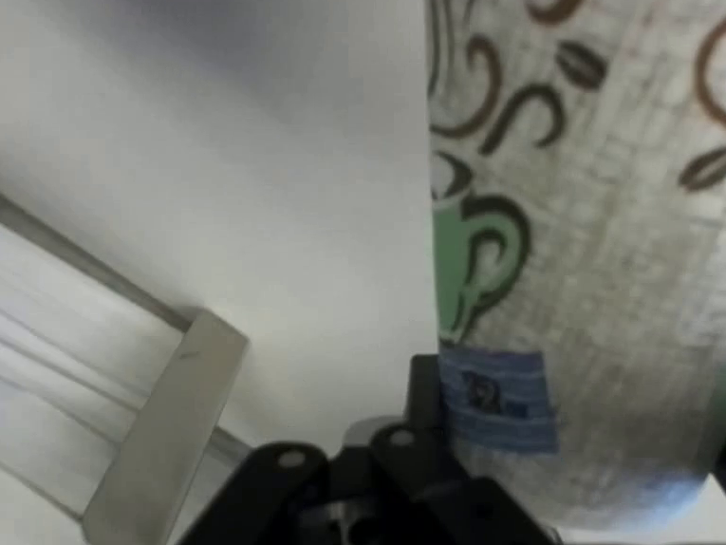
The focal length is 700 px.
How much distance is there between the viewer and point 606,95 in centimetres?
8.9

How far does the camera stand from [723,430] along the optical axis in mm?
122

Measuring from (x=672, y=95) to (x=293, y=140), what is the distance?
0.170m

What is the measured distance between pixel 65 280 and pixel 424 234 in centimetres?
12.8

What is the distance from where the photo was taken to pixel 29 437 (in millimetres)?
217

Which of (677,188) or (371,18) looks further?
(371,18)

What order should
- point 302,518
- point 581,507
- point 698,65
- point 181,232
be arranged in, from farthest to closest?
point 181,232, point 581,507, point 302,518, point 698,65

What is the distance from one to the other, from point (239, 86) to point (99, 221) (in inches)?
3.02

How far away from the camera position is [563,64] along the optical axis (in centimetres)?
8.9

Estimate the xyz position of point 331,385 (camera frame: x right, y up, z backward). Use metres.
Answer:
(-0.013, -0.048, -0.295)

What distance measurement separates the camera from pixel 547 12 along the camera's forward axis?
3.40 inches

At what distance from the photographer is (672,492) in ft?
0.416

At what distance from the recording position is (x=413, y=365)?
15.3 centimetres

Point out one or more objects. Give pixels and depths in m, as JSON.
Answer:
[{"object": "cup", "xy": [639, 195], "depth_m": 0.095}]

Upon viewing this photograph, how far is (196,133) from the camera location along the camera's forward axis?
246 millimetres

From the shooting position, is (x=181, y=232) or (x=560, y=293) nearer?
(x=560, y=293)

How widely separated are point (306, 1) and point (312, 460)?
0.507 feet

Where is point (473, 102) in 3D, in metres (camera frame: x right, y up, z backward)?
(0.016, 0.024, -0.100)
